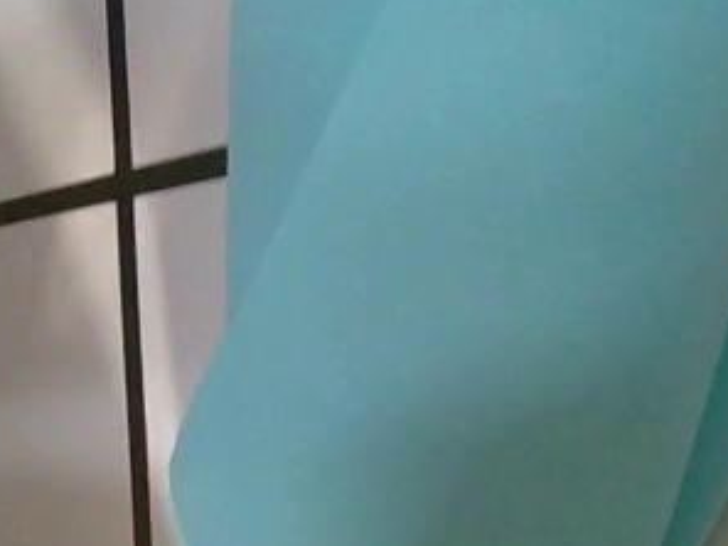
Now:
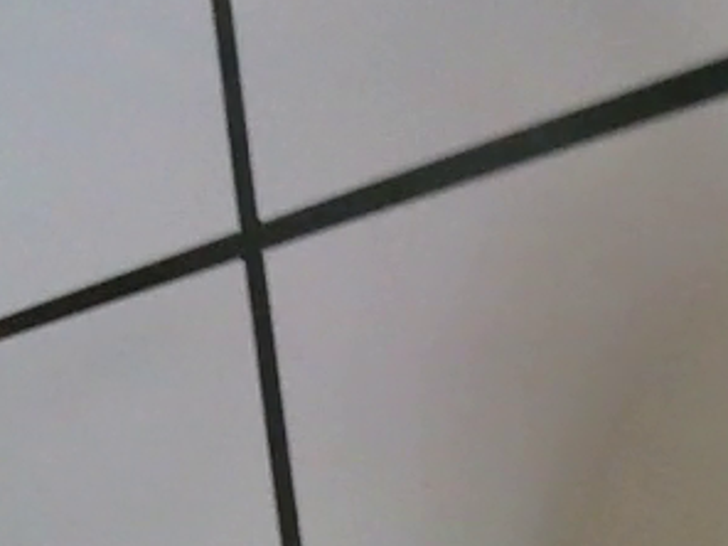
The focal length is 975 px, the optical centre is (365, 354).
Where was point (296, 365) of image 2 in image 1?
out of view
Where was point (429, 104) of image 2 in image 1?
out of view
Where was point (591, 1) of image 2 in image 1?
out of view
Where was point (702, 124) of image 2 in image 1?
out of view
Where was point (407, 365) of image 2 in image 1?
out of view
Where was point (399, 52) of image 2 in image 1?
out of view
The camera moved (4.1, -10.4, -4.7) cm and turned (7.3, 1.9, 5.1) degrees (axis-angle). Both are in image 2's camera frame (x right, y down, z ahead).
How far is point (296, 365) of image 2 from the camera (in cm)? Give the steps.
In image 1: out of view, so can't triangulate
Depth by eye ≈ 12.7 cm
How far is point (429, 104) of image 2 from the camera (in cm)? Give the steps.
In image 1: out of view, so can't triangulate
Depth by eye ≈ 11.4 cm
